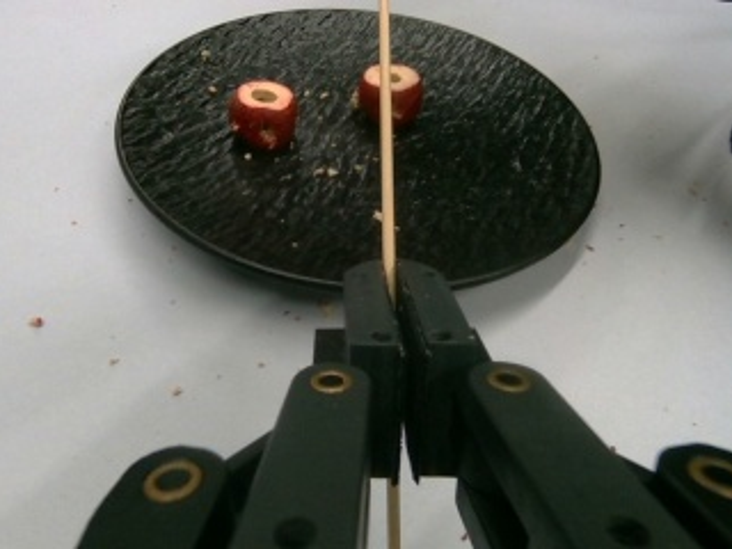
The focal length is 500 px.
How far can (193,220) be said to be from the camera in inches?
6.63

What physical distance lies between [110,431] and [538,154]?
0.199m

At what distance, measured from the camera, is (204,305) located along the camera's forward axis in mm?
172

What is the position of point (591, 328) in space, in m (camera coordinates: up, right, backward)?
(-0.020, 0.082, -0.185)

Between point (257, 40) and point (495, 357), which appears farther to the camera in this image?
point (257, 40)

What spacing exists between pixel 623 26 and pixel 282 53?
26.2cm

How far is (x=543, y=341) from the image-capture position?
0.586 ft

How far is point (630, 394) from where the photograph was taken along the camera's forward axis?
16.8 cm

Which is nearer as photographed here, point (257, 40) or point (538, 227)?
point (538, 227)

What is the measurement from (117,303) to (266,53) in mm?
159

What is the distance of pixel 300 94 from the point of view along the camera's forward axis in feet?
0.815

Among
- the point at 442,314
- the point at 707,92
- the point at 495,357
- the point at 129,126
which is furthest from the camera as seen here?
the point at 707,92

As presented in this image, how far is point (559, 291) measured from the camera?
0.640ft

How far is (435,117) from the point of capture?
0.247 metres

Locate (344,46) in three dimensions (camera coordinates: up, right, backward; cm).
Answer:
(12.6, -1.2, -27.4)

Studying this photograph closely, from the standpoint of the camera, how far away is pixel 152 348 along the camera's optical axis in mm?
159

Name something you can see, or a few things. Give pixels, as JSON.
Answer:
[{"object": "skewer", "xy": [385, 138]}]

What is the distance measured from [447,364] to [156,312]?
125 millimetres
